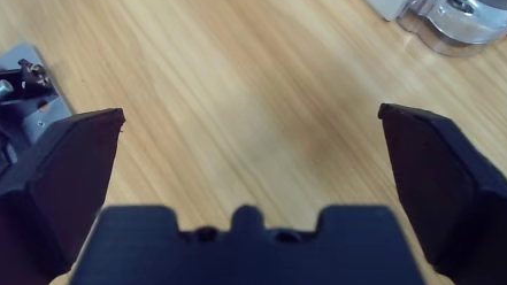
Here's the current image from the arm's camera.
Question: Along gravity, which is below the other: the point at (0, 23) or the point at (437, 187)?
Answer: The point at (0, 23)

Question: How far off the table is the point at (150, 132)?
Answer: 0.000 m

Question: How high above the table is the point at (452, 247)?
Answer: 0.187 m

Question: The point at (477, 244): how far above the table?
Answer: 0.191 m

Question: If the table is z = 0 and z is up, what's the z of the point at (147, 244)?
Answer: 0.221 m

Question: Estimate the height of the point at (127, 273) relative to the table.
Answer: 0.225 m

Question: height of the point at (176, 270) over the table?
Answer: 0.224 m

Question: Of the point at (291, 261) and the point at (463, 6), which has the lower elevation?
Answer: The point at (463, 6)

